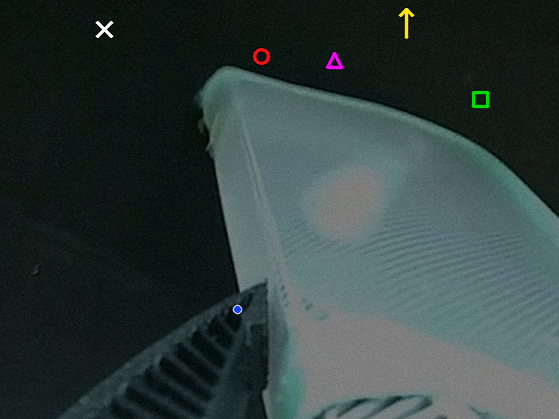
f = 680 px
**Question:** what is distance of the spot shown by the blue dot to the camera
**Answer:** 13.2 cm.

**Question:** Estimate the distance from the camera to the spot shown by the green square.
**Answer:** 29.1 cm.

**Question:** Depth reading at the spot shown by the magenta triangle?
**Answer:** 28.3 cm.

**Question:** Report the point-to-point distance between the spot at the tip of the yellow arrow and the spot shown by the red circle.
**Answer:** 6.6 cm.

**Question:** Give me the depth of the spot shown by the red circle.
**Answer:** 27.9 cm.

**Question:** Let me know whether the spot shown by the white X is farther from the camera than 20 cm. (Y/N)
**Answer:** Y.

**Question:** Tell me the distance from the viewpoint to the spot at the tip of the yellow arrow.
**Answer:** 28.8 cm.

